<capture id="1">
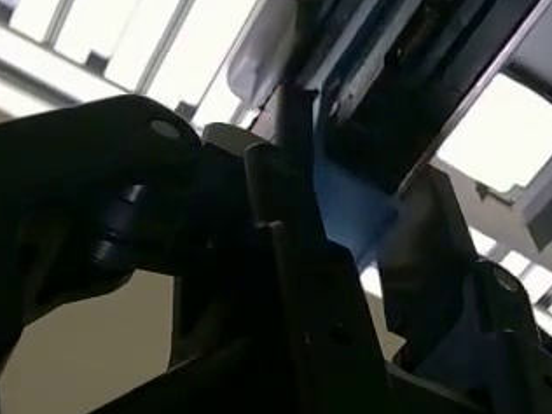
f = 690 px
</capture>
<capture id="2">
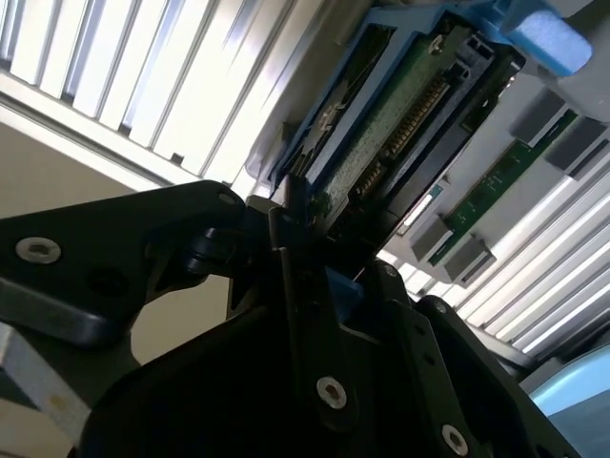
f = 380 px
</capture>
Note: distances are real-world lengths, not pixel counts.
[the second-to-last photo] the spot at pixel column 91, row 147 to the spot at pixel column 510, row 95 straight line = 20.4 centimetres
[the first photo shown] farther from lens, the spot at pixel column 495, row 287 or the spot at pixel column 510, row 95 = the spot at pixel column 510, row 95
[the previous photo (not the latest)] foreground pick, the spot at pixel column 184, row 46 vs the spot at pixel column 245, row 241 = the spot at pixel column 245, row 241
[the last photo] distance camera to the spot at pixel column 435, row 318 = 10.6 centimetres
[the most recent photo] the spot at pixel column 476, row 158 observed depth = 27.1 centimetres
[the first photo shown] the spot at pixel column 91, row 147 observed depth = 9.4 centimetres
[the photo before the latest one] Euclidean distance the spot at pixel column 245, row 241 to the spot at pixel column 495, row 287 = 4.2 centimetres
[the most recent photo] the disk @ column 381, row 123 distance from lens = 12.2 centimetres
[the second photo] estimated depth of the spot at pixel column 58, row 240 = 6.8 centimetres
